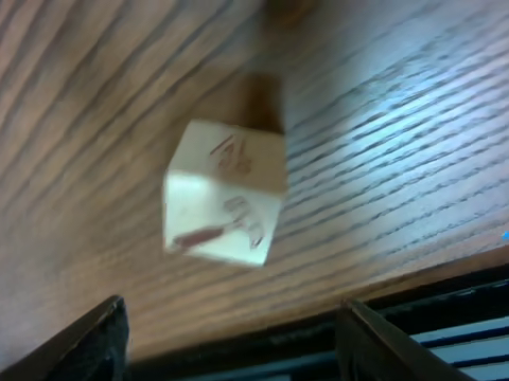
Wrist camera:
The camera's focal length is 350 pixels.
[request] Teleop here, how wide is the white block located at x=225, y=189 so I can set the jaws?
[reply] approx. 3.1 cm
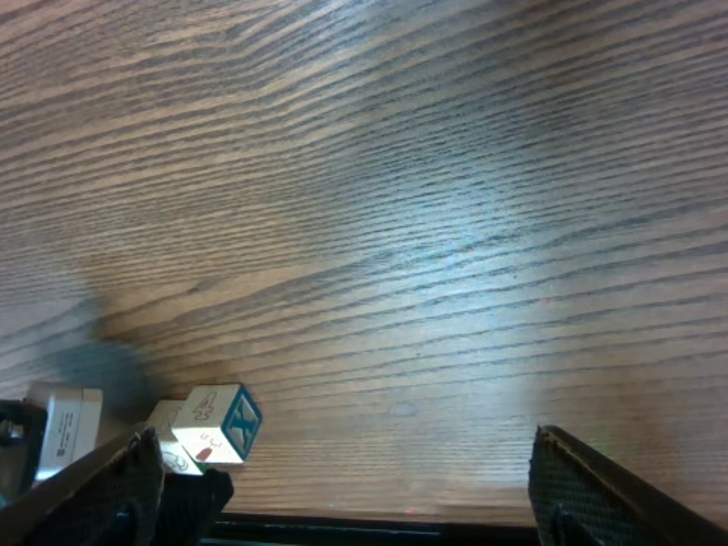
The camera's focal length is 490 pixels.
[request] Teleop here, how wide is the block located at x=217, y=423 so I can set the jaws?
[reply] approx. 4.6 cm
